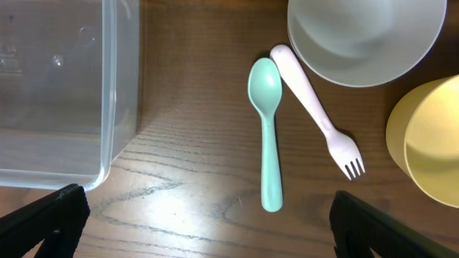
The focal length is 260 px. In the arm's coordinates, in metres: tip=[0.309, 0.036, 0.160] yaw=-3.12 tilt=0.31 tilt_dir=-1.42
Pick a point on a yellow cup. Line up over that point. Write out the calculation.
Yellow cup: at (423, 123)
Where the gripper would land: (213, 129)
Error right in the picture ≈ 0.208 m
Error up in the picture ≈ 0.011 m
Picture right, in the arm's axes = (cos(yaw), sin(yaw)) = (cos(-3.12), sin(-3.12)) = (-1.000, -0.022)
Picture up, in the arm's axes = (-sin(yaw), cos(yaw)) = (0.022, -1.000)
Move = error right × picture right + error up × picture up = 0.208 × (-1.000, -0.022) + 0.011 × (0.022, -1.000) = (-0.208, -0.016) m
Goal = tip + move = (0.309, 0.036) + (-0.208, -0.016) = (0.101, 0.020) m
Length of the move = √((-0.208)² + (-0.016)²) = 0.209 m
Lined up before the move (within 0.02 m)? 0.209 ≥ 0.02, so no
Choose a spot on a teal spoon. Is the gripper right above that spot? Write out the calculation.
Teal spoon: at (264, 82)
Where the gripper would land: (213, 129)
Error right in the picture ≈ 0.050 m
Error up in the picture ≈ 0.050 m
Picture right, in the arm's axes = (cos(yaw), sin(yaw)) = (cos(-3.12), sin(-3.12)) = (-1.000, -0.022)
Picture up, in the arm's axes = (-sin(yaw), cos(yaw)) = (0.022, -1.000)
Move = error right × picture right + error up × picture up = 0.050 × (-1.000, -0.022) + 0.050 × (0.022, -1.000) = (-0.049, -0.051) m
Goal = tip + move = (0.309, 0.036) + (-0.049, -0.051) = (0.260, -0.015) m
Length of the move = √((-0.049)² + (-0.051)²) = 0.071 m
Lined up (within 0.02 m)? 0.071 ≥ 0.02, so no
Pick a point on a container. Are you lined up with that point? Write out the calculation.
Container: at (47, 27)
Where the gripper would land: (213, 129)
Error right in the picture ≈ -0.172 m
Error up in the picture ≈ 0.106 m
Picture right, in the arm's axes = (cos(yaw), sin(yaw)) = (cos(-3.12), sin(-3.12)) = (-1.000, -0.022)
Picture up, in the arm's axes = (-sin(yaw), cos(yaw)) = (0.022, -1.000)
Move = error right × picture right + error up × picture up = -0.172 × (-1.000, -0.022) + 0.106 × (0.022, -1.000) = (0.174, -0.102) m
Goal = tip + move = (0.309, 0.036) + (0.174, -0.102) = (0.483, -0.066) m
Length of the move = √(0.174² + (-0.102)²) = 0.202 m
Lined up (within 0.02 m)? 0.202 ≥ 0.02, so no
